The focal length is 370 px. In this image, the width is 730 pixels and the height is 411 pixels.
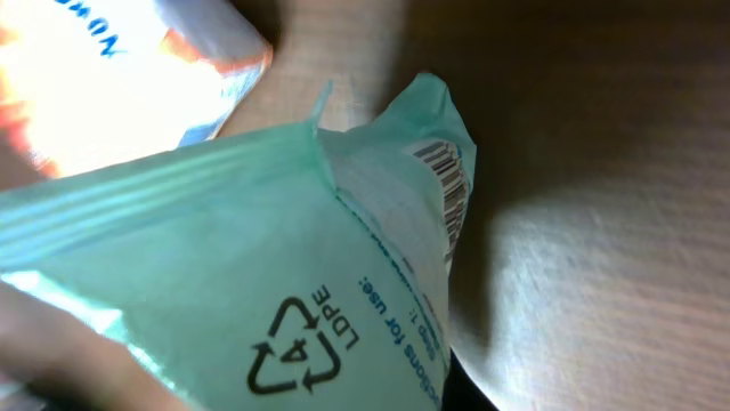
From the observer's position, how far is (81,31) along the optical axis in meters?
0.08

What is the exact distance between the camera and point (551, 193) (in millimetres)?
85

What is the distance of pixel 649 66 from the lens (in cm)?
6.7

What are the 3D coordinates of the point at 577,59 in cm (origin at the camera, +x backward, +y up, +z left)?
(-7.0, 2.8, -4.1)

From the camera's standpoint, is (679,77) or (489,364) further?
(489,364)

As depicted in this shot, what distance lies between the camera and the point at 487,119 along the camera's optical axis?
82 mm

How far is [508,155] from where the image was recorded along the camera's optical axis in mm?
84

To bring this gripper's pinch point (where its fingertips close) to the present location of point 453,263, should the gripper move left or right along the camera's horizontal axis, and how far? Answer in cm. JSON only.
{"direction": "right", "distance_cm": 2.6}

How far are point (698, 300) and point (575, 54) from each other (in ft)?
0.21

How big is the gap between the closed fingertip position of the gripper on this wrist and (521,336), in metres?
0.05

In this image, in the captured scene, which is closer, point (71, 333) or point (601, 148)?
point (601, 148)

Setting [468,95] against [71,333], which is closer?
[468,95]

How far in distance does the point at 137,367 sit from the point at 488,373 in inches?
9.31

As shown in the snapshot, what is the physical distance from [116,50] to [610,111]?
10.5 centimetres

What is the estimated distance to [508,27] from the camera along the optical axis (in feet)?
0.24

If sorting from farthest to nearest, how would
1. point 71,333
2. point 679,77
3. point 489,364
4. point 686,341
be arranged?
point 71,333 > point 489,364 > point 686,341 > point 679,77

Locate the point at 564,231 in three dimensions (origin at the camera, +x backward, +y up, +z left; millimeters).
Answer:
(-88, -6, -48)

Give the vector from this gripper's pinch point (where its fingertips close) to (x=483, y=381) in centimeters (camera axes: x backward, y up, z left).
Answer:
(-3.0, -2.5, -4.1)

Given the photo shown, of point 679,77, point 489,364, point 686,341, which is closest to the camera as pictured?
point 679,77

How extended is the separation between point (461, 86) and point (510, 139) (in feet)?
0.05

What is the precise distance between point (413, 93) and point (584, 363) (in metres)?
0.09

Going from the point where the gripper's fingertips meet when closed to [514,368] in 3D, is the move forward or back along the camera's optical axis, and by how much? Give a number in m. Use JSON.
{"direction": "forward", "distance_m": 0.021}

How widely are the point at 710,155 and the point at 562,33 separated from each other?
0.120 ft

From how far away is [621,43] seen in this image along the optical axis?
0.218 feet

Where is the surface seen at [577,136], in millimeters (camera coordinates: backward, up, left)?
(-77, 14, -45)

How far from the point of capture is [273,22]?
9.0cm

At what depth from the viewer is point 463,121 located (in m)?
0.08
